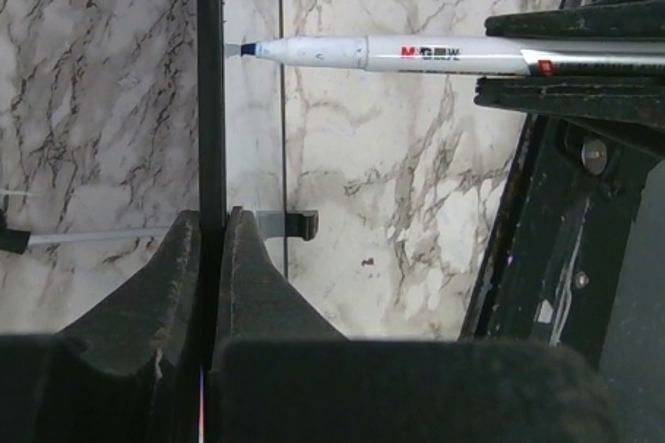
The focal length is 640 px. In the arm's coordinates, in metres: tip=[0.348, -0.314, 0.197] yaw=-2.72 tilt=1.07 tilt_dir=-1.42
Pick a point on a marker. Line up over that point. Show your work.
Marker: at (377, 53)
Spot straight below the gripper: (65, 227)
Gap right in the picture ~ 0.052 m
Gap up in the picture ~ 0.050 m
Picture right, in the arm's axes = (cos(yaw), sin(yaw)) = (cos(-2.72), sin(-2.72)) = (-0.912, -0.409)
Picture up, in the arm's axes = (-sin(yaw), cos(yaw)) = (0.409, -0.912)
Move = gap right * picture right + gap up * picture up = 0.052 * (-0.912, -0.409) + 0.050 * (0.409, -0.912) = (-0.027, -0.067) m
Target = tip + move = (0.348, -0.314) + (-0.027, -0.067) = (0.321, -0.381) m
Distance to move = sqrt((-0.027)**2 + (-0.067)**2) = 0.072 m
Lined up to begin with (within 0.02 m)? 0.072 >= 0.02, so no
